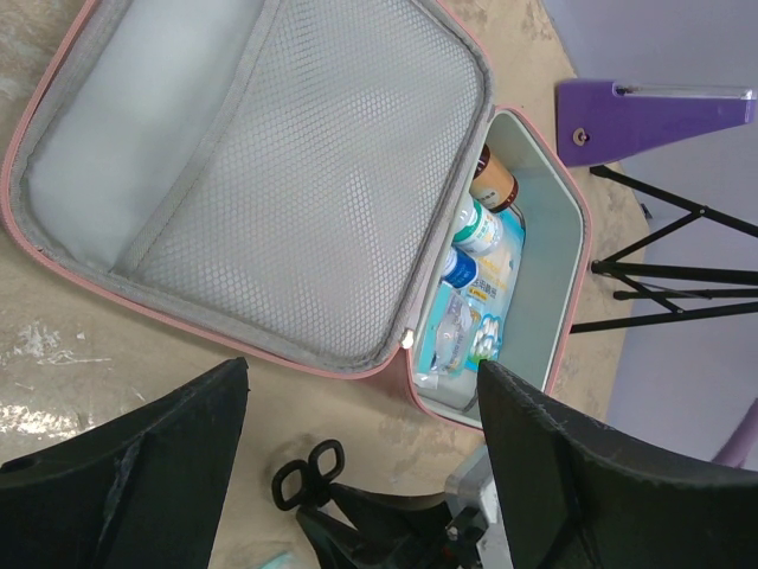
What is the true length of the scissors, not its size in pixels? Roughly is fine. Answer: about 60 mm
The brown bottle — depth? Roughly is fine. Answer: about 422 mm
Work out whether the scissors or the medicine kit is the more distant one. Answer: the scissors
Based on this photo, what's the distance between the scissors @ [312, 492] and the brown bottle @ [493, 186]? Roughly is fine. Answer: about 299 mm
